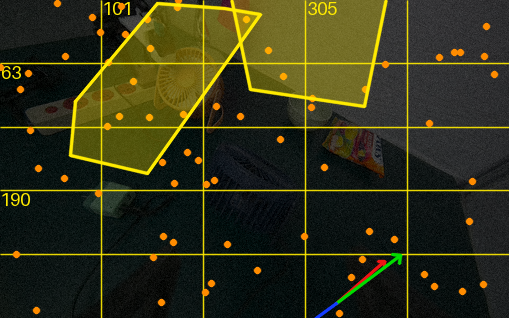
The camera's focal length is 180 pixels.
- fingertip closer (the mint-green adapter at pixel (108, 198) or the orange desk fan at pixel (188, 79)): The mint-green adapter.
